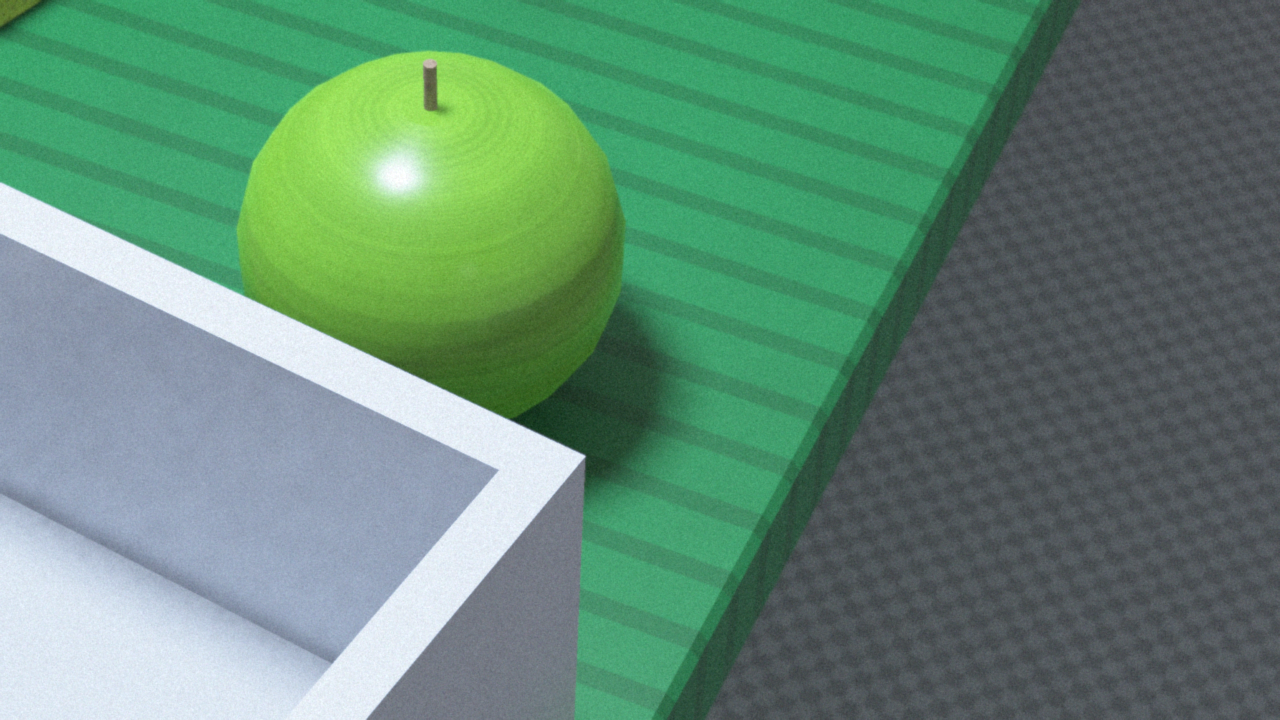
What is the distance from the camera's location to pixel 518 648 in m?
0.456

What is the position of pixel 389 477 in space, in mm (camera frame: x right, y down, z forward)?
(-41, 19, 462)

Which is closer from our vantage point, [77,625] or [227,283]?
[77,625]

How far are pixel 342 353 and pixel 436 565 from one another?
0.047 meters

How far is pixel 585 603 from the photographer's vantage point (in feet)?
1.718

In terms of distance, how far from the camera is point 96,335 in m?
0.482

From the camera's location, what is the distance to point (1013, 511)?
1571mm

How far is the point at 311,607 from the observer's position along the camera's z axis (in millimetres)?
500

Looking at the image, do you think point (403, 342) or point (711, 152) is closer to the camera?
point (403, 342)

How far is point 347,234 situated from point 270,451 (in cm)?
5.0

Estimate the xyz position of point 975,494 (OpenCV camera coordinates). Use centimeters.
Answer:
(18.5, 7.4, 157.9)

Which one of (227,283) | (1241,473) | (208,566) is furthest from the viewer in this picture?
(1241,473)

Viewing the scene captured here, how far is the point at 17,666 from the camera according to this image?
19.86 inches

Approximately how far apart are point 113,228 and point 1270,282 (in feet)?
4.004

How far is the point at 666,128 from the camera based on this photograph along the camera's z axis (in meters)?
0.617

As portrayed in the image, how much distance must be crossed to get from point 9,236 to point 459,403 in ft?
0.277

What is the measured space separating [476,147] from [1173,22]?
1.430 meters

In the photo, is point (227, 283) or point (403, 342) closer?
point (403, 342)

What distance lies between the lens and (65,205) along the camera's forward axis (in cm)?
59.2

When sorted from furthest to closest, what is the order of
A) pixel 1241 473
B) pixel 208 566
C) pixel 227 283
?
pixel 1241 473 → pixel 227 283 → pixel 208 566

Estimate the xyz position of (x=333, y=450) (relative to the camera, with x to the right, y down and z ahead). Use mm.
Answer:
(-50, 15, 466)

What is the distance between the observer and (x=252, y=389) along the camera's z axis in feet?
1.532
